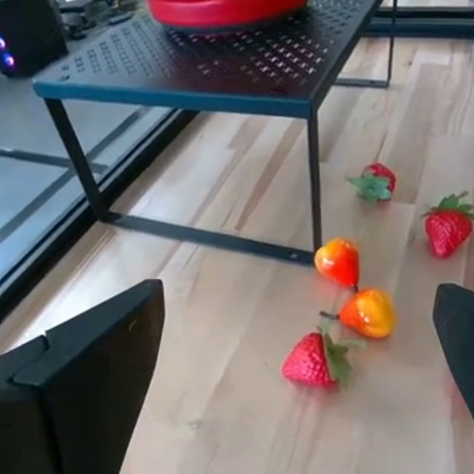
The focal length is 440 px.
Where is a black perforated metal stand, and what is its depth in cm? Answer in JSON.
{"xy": [263, 72], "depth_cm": 28.5}
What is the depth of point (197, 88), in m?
0.280
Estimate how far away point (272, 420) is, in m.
0.255
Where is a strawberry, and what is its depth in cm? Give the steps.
Pixel: (448, 216)
Edge pixels: (429, 243), (467, 205)
Size in pixels = sqrt((467 - 429)^2 + (243 - 205)^2) = 54 px
Physical size: about 4.0 cm
Distance from the camera = focal length * physical size / size in pixels = 440 * 4.0 / 54 = 32.6 cm
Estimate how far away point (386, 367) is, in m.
0.270
